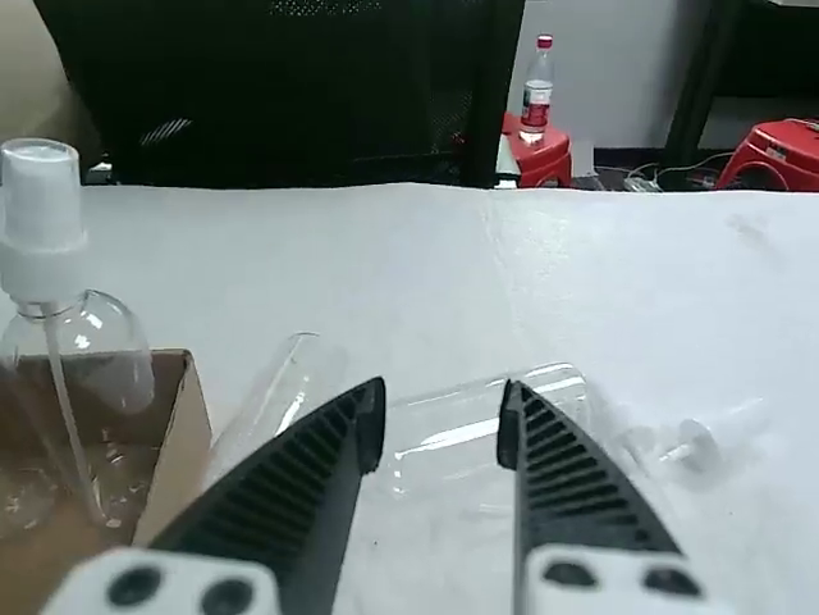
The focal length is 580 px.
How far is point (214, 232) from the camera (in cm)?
39.2
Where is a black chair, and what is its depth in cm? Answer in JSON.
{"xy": [282, 76], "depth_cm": 52.3}
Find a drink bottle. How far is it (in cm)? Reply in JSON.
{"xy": [539, 85], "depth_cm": 116.9}
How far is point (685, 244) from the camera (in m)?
0.398
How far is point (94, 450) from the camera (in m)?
0.215
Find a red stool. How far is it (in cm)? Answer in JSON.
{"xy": [549, 137], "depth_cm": 127.2}
